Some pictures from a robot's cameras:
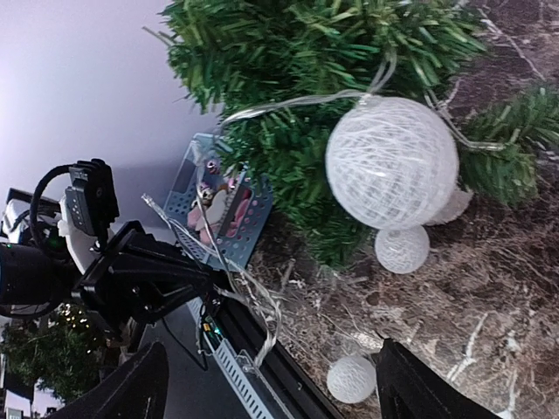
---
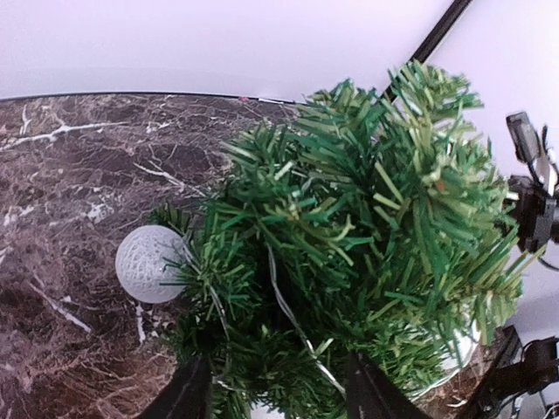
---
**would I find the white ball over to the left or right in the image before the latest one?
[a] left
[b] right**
[b]

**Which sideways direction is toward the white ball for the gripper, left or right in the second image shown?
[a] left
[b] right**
[a]

